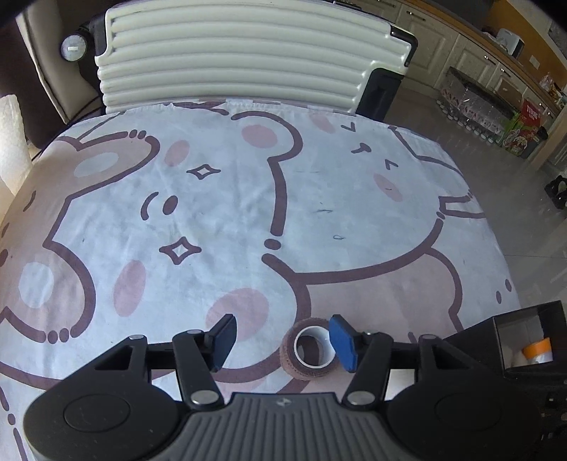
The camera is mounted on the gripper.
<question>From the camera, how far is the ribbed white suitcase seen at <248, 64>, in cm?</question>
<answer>29.9 cm</answer>
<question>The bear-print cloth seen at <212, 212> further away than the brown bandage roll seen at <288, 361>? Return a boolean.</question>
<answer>True</answer>
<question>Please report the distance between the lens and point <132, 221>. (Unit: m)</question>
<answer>0.227 m</answer>
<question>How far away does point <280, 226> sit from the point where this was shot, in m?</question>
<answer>0.250 m</answer>
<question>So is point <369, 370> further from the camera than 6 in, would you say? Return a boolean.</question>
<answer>False</answer>
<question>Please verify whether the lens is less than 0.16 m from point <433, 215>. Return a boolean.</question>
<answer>False</answer>
